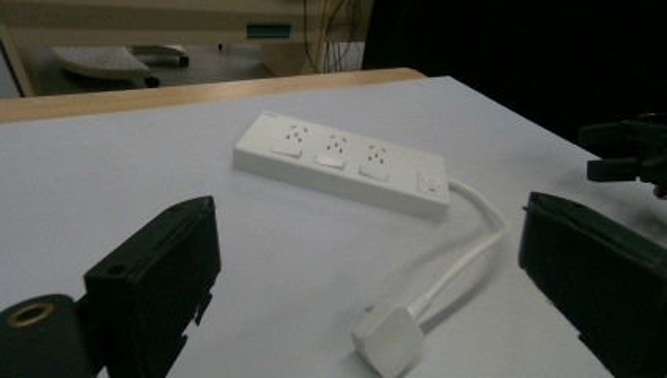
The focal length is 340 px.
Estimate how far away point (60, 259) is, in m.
0.230
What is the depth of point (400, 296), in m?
0.259
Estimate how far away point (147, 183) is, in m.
0.301
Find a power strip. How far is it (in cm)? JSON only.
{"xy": [290, 150], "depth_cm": 33.5}
